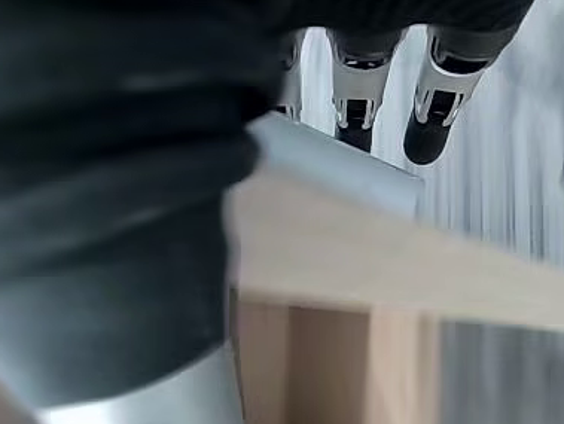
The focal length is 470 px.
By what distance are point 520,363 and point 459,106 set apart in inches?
25.36

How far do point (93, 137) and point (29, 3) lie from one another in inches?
0.50

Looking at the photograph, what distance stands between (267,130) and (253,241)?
2.59 inches

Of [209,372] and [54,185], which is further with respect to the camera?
[209,372]

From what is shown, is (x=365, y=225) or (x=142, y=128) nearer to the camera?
(x=142, y=128)

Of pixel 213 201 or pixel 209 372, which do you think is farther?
pixel 209 372

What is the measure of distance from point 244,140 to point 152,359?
0.032 metres

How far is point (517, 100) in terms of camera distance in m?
0.778

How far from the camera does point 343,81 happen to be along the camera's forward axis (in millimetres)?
161

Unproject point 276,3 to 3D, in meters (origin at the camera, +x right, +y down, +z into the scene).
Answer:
(-0.001, -0.026, 0.065)

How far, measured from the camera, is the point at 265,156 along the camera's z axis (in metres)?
0.127

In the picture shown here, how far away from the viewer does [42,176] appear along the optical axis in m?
0.050

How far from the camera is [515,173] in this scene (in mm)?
751

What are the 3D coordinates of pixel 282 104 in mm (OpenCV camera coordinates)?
(0, -30, 138)

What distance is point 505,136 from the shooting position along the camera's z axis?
77.8 centimetres

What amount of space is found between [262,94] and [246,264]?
0.027 m

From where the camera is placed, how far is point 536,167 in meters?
0.731

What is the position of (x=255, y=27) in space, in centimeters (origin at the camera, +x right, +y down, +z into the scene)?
(-0.3, -2.3, 6.2)

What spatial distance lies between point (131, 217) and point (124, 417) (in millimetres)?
32

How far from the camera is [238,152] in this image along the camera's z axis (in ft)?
0.207

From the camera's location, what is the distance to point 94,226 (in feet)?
0.174
